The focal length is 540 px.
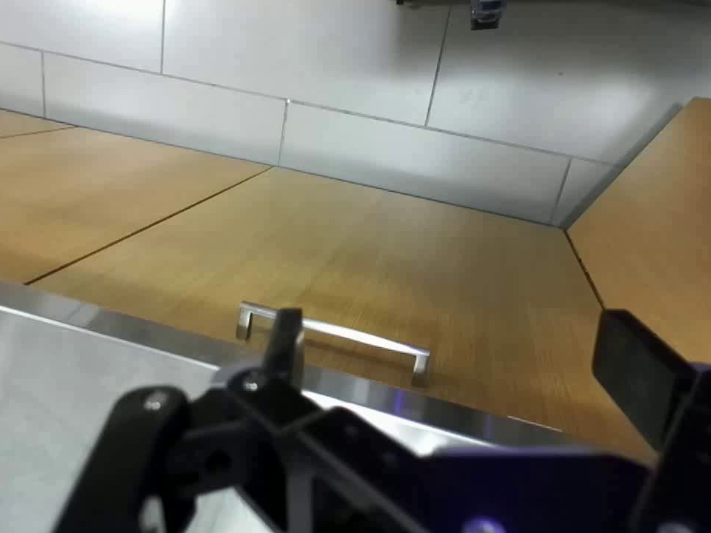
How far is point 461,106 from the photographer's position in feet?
3.021

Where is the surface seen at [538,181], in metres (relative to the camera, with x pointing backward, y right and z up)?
(-0.944, 0.314, 0.146)

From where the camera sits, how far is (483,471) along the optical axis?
0.092 metres

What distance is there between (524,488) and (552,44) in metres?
0.912

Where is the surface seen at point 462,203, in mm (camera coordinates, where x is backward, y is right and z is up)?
(-982, 192, 113)

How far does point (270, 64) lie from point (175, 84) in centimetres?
19.2

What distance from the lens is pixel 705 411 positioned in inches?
3.94

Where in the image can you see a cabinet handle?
(348,335)

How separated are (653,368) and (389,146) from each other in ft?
2.863

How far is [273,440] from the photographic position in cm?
9.7

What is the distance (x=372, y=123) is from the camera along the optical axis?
0.962 metres

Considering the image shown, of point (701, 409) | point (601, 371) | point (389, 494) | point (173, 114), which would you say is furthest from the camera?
point (173, 114)

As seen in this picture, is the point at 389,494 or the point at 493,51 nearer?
the point at 389,494

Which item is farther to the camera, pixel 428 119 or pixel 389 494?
pixel 428 119

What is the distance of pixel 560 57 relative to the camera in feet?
2.847

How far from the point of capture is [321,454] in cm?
8.6

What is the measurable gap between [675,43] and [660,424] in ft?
2.929

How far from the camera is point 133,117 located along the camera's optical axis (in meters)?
1.046
